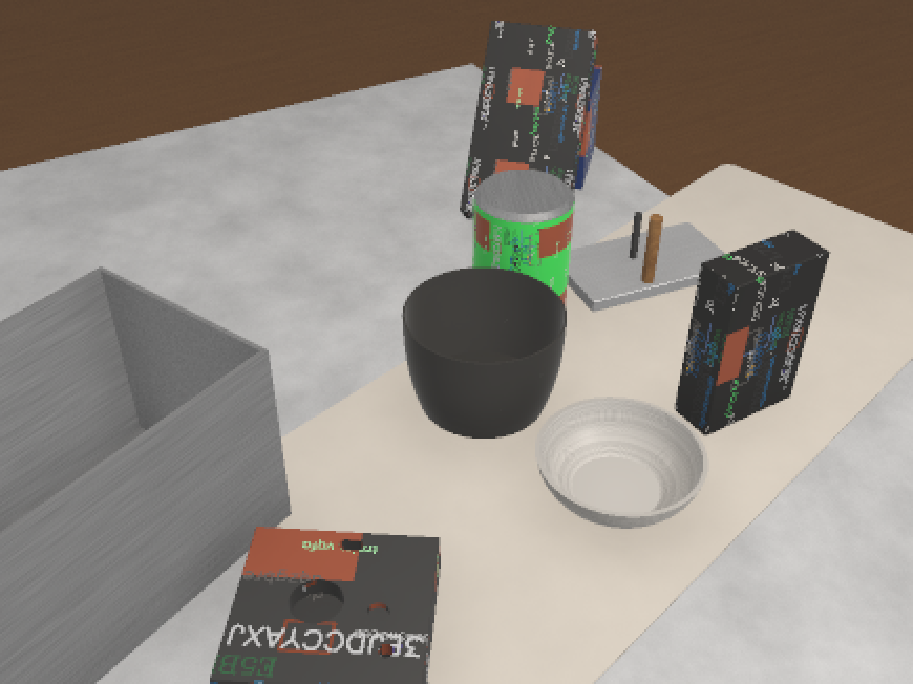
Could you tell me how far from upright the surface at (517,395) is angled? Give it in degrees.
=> 6
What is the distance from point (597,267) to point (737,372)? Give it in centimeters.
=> 20
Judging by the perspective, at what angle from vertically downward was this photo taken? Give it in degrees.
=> 52
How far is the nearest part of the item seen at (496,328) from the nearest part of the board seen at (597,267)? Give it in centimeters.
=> 9
